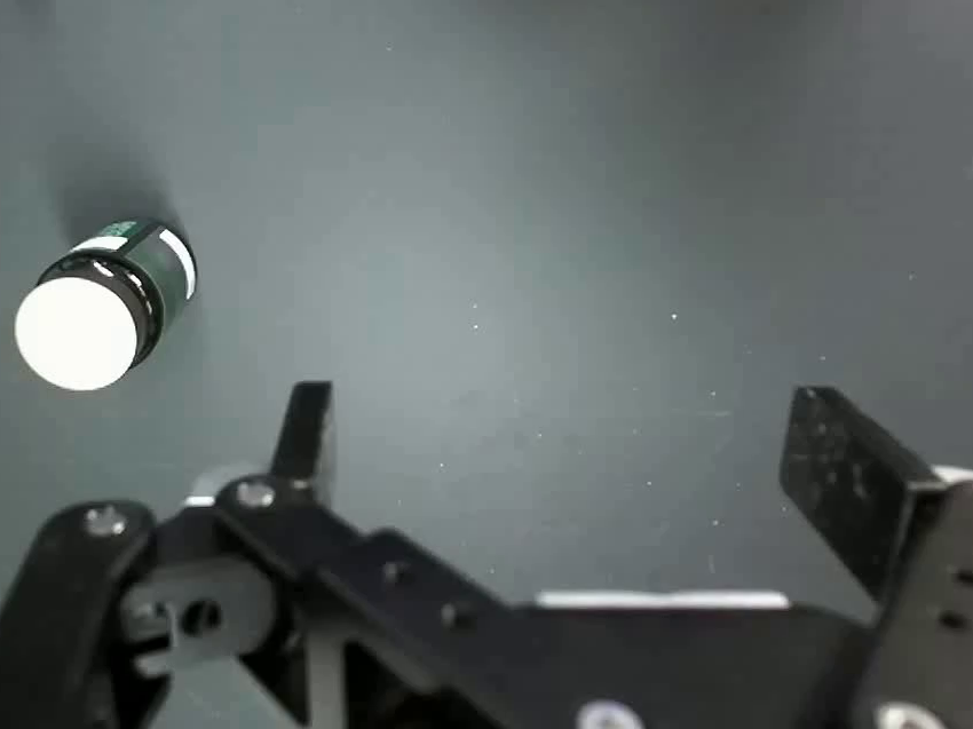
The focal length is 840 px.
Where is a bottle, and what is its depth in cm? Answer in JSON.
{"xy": [128, 282], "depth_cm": 39.5}
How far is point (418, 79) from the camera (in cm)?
46.4
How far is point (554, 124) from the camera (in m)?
0.474
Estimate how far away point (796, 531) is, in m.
0.565
